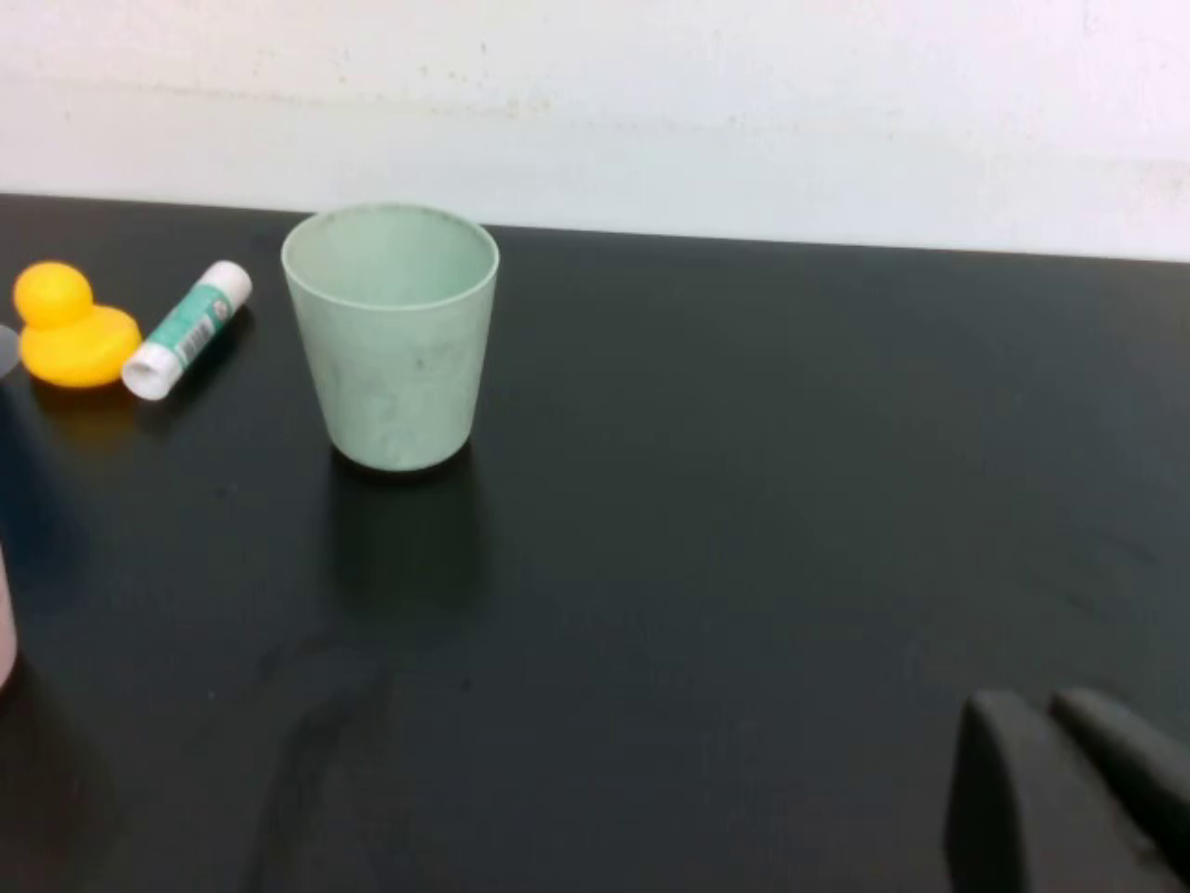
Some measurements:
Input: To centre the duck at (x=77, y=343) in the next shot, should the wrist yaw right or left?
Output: left
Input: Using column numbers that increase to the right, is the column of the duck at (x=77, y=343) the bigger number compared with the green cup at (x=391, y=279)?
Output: no
